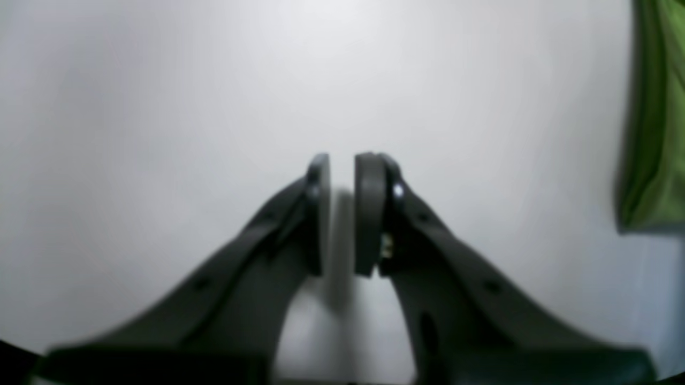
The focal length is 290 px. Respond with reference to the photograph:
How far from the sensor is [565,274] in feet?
0.547

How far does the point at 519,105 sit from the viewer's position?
14.9 cm

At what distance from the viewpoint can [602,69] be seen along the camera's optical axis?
0.154m

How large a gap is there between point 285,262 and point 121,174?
8.8 cm

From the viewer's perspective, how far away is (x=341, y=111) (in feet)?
0.442

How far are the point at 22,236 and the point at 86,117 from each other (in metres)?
0.056

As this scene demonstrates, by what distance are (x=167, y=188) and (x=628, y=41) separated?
9.71 inches

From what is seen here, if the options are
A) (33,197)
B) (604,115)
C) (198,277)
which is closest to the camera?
(198,277)

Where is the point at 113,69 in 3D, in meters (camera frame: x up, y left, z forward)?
(0.051, 0.095, 0.117)

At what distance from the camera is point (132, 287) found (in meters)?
0.127

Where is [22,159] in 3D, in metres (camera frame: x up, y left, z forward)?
(0.015, 0.130, 0.114)

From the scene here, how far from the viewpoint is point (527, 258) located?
161 millimetres

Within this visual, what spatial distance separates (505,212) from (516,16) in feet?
0.325

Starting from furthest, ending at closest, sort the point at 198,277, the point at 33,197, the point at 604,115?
the point at 604,115 > the point at 33,197 > the point at 198,277

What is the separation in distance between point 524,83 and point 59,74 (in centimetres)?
20.8

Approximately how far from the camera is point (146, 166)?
122mm

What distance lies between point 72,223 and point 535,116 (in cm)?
22.1

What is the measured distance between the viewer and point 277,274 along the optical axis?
84 mm

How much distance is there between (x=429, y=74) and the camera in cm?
14.0

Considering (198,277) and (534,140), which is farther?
(534,140)

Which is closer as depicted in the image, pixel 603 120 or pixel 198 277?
pixel 198 277

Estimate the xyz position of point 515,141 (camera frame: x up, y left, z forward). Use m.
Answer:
(0.028, -0.087, 0.151)

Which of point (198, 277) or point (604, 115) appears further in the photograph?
point (604, 115)
